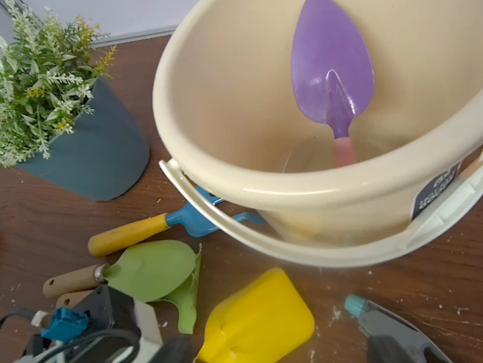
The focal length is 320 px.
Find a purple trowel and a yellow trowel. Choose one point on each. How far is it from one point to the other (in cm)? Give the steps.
Purple trowel: pixel (331, 60), depth ≈ 27.3 cm
Yellow trowel: pixel (260, 323), depth ≈ 27.0 cm
Offset in the image plane ≈ 21.4 cm
Depth offset = 27.3 - 27.0 = 0.3 cm
Total distance = sqrt(offset in the image plane^2 + depth offset^2) = sqrt(21.4^2 + 0.3^2) = 21.4 cm
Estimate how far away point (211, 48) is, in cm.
26.3
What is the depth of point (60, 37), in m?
0.340
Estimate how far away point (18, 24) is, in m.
0.325
